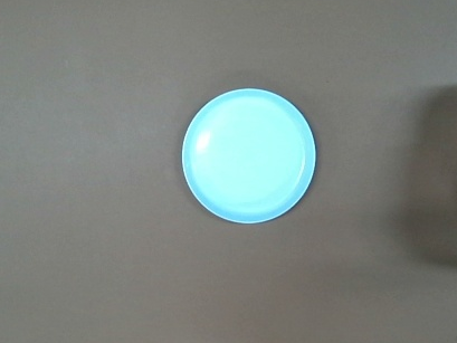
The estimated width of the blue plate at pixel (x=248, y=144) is 18.7 cm.
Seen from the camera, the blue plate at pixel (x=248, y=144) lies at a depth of 61.3 cm.
